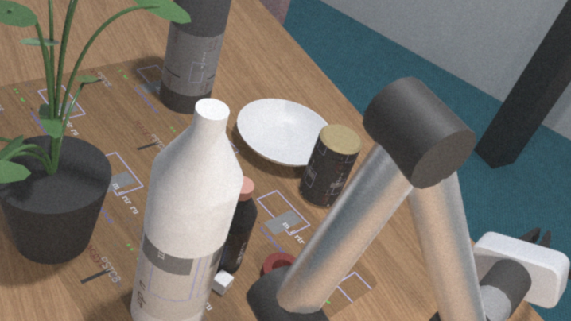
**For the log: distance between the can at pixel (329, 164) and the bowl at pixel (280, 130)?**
0.195 meters.

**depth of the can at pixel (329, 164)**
0.835 meters.

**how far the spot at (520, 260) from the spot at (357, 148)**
0.267 meters.

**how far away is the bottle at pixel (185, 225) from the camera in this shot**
0.536 meters.

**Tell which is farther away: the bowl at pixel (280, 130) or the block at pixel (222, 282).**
The bowl.

